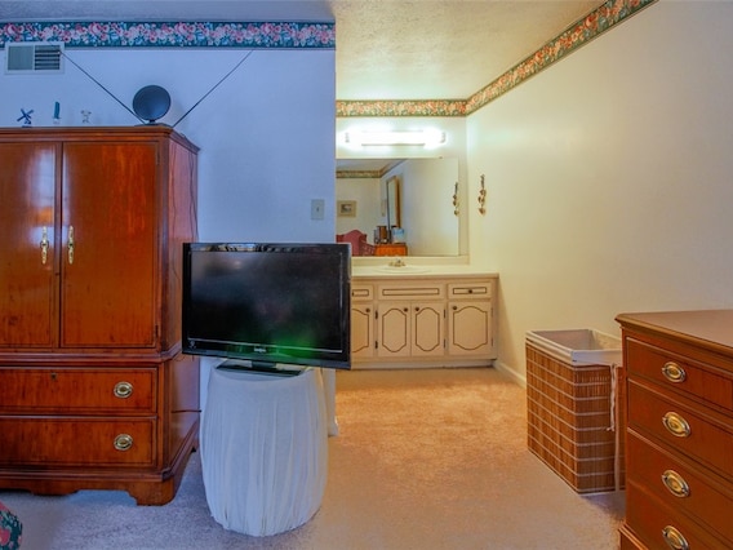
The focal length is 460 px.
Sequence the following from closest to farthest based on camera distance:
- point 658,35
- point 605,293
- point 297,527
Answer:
point 297,527 → point 658,35 → point 605,293

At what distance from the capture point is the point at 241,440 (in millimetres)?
1715

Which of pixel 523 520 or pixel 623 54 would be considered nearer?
pixel 523 520

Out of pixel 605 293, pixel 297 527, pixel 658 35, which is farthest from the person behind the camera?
pixel 605 293

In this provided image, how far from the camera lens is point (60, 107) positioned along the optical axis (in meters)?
2.41

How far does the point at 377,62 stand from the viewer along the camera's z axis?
10.5 ft

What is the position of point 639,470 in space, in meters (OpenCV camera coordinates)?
(0.92, 0.66, 1.59)

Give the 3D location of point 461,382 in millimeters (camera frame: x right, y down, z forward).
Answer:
(724, 827, 3562)

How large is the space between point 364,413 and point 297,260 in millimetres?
1445

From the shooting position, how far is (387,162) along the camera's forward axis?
423 centimetres

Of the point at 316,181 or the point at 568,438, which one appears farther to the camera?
the point at 316,181

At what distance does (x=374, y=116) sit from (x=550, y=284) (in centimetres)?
219

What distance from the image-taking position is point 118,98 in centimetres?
249

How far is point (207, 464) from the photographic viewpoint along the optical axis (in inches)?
70.2

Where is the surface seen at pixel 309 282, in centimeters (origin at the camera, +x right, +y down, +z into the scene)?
(-24, 3, 189)

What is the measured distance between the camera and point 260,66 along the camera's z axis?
2.54 m

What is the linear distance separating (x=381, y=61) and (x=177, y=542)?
2.99m

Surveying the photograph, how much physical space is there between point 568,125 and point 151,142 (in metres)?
2.34

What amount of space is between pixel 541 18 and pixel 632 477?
2.38 metres

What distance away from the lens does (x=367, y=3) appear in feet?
7.76

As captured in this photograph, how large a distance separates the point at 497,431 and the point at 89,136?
8.40 feet

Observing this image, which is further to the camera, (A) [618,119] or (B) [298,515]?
(A) [618,119]

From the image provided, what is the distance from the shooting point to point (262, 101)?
8.34 ft
